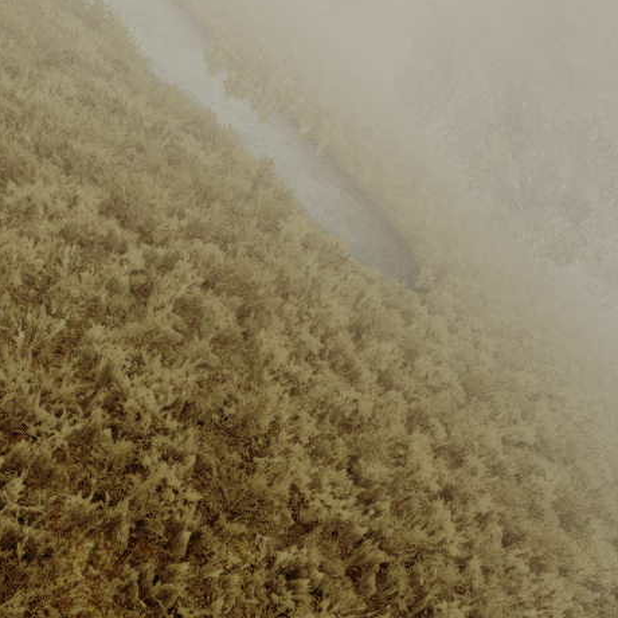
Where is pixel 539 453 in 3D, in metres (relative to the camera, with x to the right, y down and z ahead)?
(4.63, 2.90, 8.05)

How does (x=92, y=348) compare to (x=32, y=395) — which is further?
(x=92, y=348)

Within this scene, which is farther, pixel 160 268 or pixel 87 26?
pixel 87 26

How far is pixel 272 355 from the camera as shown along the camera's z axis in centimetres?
512

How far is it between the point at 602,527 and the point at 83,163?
31.3ft

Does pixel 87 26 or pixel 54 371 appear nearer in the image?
pixel 54 371

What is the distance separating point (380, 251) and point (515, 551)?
7542 mm

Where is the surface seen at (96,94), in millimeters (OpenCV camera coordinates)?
(-3283, -3295, 7345)

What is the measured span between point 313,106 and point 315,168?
3.03m

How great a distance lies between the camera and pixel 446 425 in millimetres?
6935

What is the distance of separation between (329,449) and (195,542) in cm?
185

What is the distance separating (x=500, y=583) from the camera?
5.07m

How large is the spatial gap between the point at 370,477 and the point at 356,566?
951mm

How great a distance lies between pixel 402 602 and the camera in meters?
3.69

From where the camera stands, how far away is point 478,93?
72.7 feet

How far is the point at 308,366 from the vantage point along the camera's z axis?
565 centimetres

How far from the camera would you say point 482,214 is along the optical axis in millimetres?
24934

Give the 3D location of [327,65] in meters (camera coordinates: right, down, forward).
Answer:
(1.13, -13.24, 25.02)

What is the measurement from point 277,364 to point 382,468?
5.42 feet

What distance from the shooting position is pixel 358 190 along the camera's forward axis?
1371 centimetres

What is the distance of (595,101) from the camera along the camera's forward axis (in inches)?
816

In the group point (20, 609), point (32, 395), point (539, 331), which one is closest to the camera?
point (20, 609)

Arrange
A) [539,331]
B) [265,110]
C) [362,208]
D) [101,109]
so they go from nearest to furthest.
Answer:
1. [101,109]
2. [265,110]
3. [362,208]
4. [539,331]
